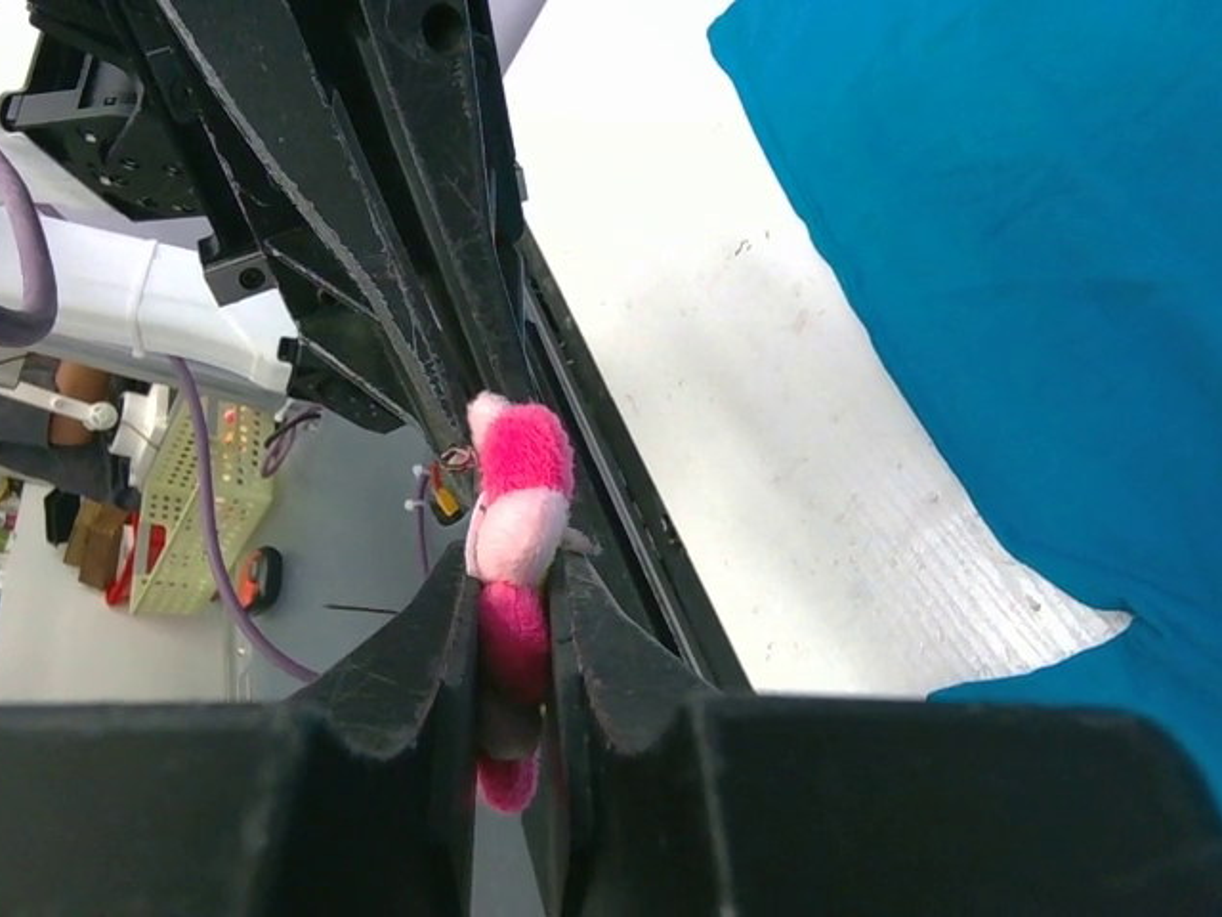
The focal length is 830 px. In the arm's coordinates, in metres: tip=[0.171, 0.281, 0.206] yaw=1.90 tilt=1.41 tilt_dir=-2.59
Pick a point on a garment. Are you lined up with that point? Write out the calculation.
Garment: at (1056, 163)
Where the gripper would land, going straight down: (1040, 671)
Error right in the picture ~ 0.050 m
Error up in the picture ~ 0.166 m
Picture right, in the arm's axes = (cos(yaw), sin(yaw)) = (cos(1.90), sin(1.90)) = (-0.323, 0.946)
Picture up, in the arm's axes = (-sin(yaw), cos(yaw)) = (-0.946, -0.323)
Move = error right * picture right + error up * picture up = 0.050 * (-0.323, 0.946) + 0.166 * (-0.946, -0.323) = (-0.173, -0.006) m
New position = tip + move = (0.171, 0.281) + (-0.173, -0.006) = (-0.002, 0.275) m
Distance to move = sqrt((-0.173)**2 + (-0.006)**2) = 0.173 m
Lined up (within 0.02 m)? 0.173 >= 0.02, so no
